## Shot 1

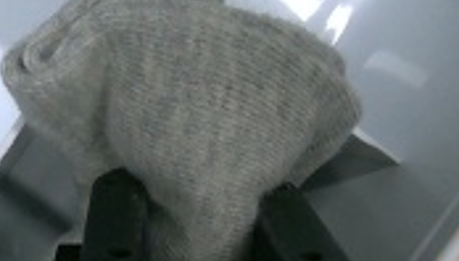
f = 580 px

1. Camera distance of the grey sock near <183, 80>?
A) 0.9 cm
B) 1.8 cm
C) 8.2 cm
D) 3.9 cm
C
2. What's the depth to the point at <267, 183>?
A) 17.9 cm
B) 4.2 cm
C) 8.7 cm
C
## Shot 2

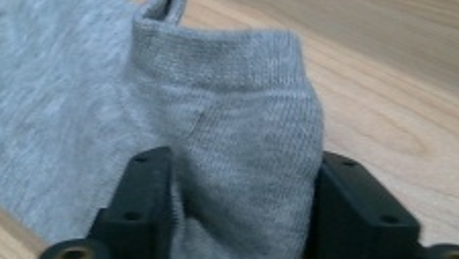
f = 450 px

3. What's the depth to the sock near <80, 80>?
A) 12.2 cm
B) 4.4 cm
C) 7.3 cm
A
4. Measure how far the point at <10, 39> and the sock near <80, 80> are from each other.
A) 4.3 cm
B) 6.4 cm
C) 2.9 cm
A
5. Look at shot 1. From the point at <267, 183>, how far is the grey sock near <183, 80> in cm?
2.0 cm.
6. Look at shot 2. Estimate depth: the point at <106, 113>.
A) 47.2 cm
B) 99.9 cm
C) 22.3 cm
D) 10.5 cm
D
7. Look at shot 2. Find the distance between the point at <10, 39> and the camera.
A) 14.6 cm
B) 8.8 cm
A
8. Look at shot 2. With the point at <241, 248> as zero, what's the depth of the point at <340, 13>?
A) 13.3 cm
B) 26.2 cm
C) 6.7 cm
C
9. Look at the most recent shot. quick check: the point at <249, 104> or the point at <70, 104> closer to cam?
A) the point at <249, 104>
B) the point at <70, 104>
A
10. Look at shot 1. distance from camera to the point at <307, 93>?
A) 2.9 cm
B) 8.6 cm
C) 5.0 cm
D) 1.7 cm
B
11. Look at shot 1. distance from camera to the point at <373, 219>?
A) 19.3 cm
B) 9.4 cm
B
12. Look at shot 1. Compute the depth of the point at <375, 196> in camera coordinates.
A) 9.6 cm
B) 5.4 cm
A
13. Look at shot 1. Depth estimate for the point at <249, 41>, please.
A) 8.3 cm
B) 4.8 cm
A
